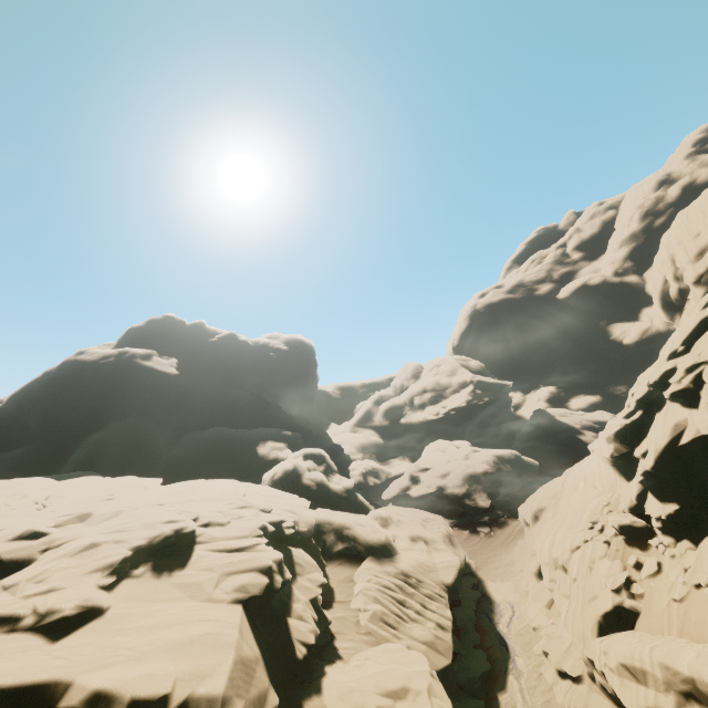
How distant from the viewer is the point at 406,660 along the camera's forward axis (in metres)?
14.0

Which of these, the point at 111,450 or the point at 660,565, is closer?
the point at 660,565

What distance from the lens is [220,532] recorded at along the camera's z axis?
15023 mm

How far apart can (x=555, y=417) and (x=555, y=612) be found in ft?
148

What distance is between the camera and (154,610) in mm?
10523

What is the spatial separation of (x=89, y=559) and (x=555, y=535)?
78.0ft

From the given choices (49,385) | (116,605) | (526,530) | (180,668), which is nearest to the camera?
(180,668)

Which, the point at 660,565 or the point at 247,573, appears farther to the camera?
the point at 660,565

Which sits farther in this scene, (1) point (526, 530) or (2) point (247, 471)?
(2) point (247, 471)

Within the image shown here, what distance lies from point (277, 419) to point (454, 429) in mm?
35199

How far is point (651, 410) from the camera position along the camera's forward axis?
61.6 feet

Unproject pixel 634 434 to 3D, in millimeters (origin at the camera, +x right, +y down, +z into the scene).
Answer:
(15547, 4446, 19625)

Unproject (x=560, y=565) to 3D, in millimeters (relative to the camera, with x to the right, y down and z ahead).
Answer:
(11729, 12044, 20125)

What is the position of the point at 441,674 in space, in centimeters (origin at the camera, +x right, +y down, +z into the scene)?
(393, 1431, 1581)

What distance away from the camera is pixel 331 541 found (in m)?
23.3

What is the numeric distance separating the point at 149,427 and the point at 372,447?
45493 mm

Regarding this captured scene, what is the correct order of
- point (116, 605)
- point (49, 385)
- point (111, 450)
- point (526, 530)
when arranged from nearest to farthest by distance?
1. point (116, 605)
2. point (526, 530)
3. point (111, 450)
4. point (49, 385)

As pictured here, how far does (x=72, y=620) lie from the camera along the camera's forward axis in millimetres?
9586

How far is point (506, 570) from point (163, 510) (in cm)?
2554

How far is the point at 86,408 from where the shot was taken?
41.0m

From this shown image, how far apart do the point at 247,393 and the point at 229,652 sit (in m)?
46.0

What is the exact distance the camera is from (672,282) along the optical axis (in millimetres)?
35188

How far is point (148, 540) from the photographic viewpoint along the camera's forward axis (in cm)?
1311
